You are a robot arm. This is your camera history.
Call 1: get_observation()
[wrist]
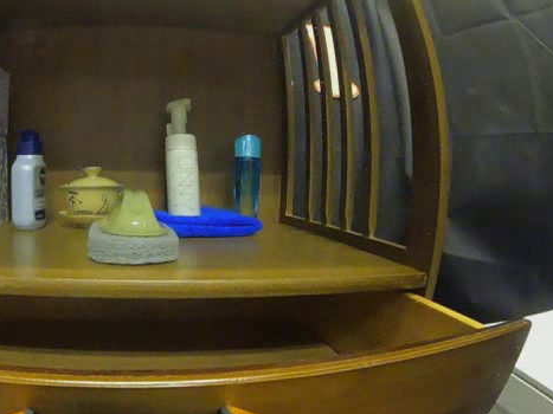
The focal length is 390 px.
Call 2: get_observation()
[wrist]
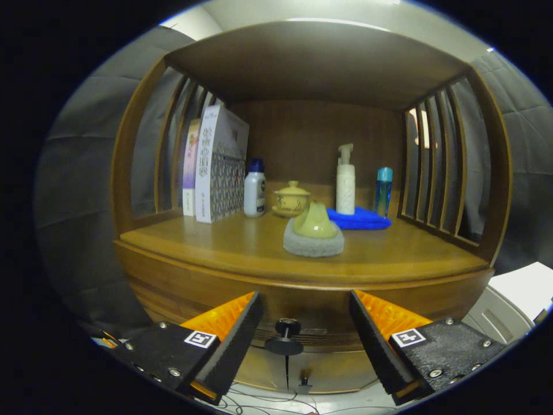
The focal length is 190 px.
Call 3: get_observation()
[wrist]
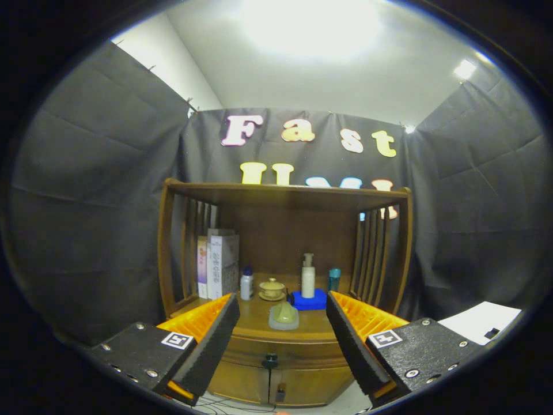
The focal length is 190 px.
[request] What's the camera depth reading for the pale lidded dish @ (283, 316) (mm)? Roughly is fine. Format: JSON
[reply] {"answer_mm": 390}
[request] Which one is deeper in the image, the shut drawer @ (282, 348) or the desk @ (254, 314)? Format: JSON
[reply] {"answer": "desk"}
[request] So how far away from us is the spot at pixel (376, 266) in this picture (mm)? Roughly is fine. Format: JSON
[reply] {"answer_mm": 456}
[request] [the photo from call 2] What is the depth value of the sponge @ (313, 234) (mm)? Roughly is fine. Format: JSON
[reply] {"answer_mm": 216}
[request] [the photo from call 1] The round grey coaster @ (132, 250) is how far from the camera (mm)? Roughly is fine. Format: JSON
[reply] {"answer_mm": 286}
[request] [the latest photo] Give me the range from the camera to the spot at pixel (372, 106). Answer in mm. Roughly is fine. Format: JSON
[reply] {"answer_mm": 1933}
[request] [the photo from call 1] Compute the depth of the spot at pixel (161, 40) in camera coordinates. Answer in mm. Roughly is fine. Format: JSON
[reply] {"answer_mm": 564}
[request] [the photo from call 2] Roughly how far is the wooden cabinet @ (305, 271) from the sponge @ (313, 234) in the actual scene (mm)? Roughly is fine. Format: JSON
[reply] {"answer_mm": 61}
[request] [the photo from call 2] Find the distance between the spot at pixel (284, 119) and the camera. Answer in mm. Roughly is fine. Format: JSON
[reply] {"answer_mm": 480}
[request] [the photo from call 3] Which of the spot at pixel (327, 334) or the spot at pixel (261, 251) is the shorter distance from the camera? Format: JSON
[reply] {"answer": "spot at pixel (327, 334)"}
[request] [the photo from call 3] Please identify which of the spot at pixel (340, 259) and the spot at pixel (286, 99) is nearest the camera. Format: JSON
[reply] {"answer": "spot at pixel (340, 259)"}
